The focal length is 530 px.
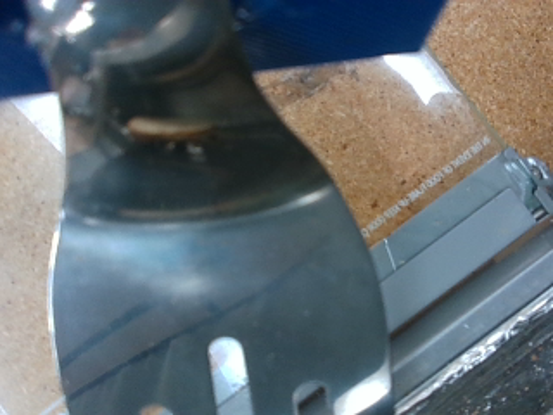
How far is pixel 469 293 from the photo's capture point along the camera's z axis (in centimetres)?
15.5

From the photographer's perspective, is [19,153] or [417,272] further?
[19,153]

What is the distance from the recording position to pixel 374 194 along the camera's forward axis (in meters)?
0.225

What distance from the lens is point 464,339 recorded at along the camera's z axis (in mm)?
149

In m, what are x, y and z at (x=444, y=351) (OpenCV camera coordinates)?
(0.045, 0.041, 0.149)

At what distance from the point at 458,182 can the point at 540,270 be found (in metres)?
0.034

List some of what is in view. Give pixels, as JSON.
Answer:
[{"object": "metal slotted spatula", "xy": [208, 294]}]

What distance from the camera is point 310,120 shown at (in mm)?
220

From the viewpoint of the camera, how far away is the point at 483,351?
149mm

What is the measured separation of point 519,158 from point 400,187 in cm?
6.9

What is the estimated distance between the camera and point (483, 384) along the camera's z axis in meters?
0.151

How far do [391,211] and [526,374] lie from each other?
6.0cm

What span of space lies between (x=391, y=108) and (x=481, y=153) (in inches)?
2.61

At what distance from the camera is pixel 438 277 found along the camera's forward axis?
158 millimetres

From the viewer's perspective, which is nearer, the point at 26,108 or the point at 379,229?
the point at 379,229

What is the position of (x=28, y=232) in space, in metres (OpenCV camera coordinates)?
(-0.106, 0.011, 0.220)

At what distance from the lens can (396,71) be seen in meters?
0.218
